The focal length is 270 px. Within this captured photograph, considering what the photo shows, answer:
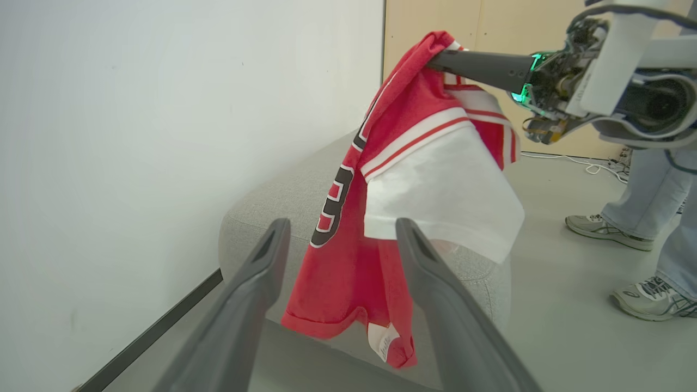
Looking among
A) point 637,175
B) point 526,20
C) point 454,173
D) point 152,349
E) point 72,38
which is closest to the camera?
point 454,173

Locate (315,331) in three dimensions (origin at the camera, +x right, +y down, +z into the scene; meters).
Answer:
(-0.032, 0.139, 0.256)

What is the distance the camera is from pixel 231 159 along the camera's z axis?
0.740 m

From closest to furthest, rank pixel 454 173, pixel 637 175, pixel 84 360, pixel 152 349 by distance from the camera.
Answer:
pixel 454 173 < pixel 84 360 < pixel 152 349 < pixel 637 175

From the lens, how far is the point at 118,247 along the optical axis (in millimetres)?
512

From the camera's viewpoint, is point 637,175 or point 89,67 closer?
point 89,67

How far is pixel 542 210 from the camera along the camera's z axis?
107.7 centimetres

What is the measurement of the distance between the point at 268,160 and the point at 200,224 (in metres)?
0.295

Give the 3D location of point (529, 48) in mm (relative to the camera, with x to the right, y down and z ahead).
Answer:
(971, -752, 1391)

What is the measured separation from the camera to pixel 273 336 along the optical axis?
0.608m

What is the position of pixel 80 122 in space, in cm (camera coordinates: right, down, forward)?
(-44.7, -11.1, 42.2)

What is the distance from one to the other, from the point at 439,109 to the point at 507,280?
0.334 meters

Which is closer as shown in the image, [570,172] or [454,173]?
[454,173]

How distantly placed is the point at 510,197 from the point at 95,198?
0.634m

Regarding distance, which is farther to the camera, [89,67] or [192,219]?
[192,219]

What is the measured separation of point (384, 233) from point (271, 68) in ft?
2.548

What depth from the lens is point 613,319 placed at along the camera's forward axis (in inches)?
24.39

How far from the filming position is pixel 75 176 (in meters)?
0.430

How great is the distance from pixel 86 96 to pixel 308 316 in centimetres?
51.4

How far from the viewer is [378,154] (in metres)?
0.190

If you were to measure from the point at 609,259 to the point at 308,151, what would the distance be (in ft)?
3.606

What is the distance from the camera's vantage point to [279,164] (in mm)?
932

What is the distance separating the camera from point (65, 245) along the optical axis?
1.410 ft
